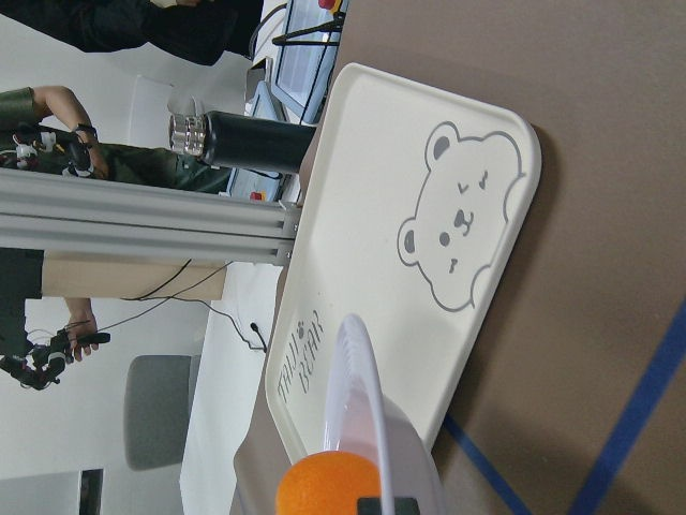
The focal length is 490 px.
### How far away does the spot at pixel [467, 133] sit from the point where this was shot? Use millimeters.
~319 mm

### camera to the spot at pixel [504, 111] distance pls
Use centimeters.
~27.7 cm

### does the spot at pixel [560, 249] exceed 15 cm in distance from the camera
Yep

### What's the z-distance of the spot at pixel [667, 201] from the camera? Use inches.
~8.2 in

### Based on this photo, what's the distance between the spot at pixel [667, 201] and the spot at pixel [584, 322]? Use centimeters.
~6.7 cm

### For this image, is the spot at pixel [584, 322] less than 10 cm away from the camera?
Nope

